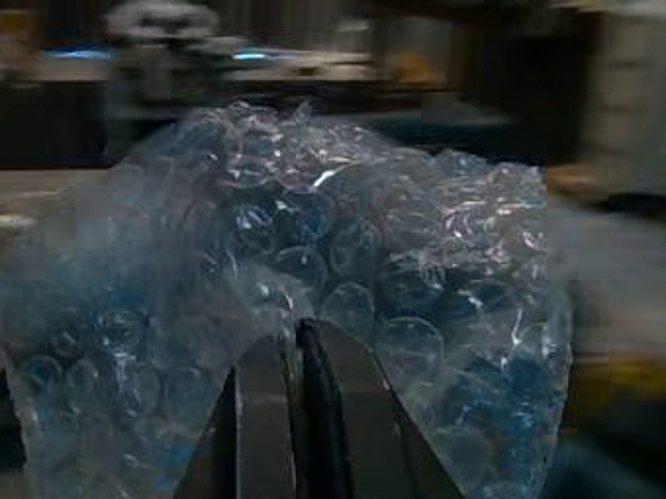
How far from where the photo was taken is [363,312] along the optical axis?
131 millimetres

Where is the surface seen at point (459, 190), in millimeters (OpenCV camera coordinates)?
(23, -11, 153)

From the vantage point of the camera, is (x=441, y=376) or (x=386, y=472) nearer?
(x=386, y=472)

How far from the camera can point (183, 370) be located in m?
0.131

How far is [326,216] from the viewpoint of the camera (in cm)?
13.8

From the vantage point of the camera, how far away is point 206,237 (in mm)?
139

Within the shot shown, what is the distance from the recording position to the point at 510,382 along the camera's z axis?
131mm

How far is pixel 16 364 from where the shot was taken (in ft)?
0.456

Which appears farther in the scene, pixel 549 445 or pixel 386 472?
pixel 549 445

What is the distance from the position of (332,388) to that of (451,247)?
5.6 cm

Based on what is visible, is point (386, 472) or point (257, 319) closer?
point (386, 472)

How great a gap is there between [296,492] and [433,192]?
3.26 inches

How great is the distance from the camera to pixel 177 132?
0.156m

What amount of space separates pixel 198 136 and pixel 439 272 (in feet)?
0.176

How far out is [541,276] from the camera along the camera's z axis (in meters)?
0.141

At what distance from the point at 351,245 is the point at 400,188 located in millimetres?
17

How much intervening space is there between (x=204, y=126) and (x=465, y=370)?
0.220 ft

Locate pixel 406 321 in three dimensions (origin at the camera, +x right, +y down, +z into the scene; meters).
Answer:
(0.011, 0.012, 0.131)

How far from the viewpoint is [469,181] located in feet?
0.513

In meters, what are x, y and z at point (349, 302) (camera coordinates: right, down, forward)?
(0.002, 0.009, 0.132)

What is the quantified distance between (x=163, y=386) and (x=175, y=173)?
0.138 feet
